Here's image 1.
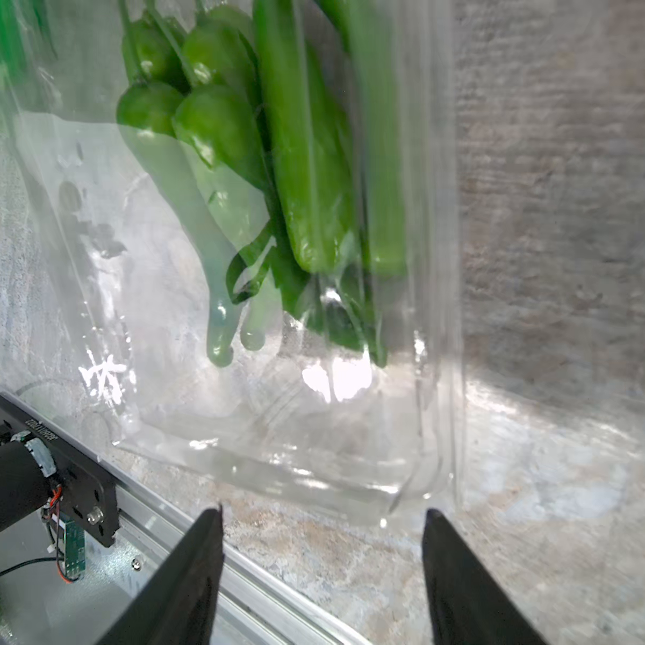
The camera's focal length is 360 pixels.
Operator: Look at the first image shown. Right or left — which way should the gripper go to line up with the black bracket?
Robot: Left.
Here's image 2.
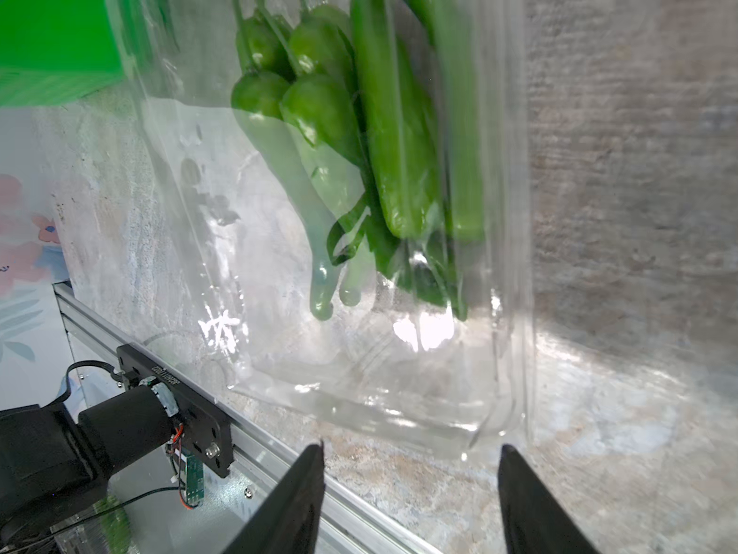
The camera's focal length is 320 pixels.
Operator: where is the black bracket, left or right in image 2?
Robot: Left.
